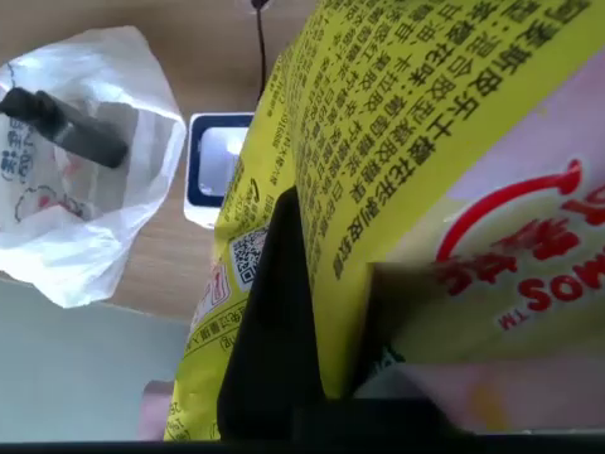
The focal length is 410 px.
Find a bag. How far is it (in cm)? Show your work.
Pixel: (46, 213)
Edges: (4, 271), (126, 27)
Span in the image = sqrt((126 - 4)^2 + (271 - 27)^2) = 273 px
Real span ≈ 31.6 cm
Depth = focal length * real span / span in the image = 410 * 31.6 / 273 = 47.5 cm
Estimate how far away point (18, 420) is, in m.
1.32
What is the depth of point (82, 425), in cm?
126.0
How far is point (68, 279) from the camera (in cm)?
44.7
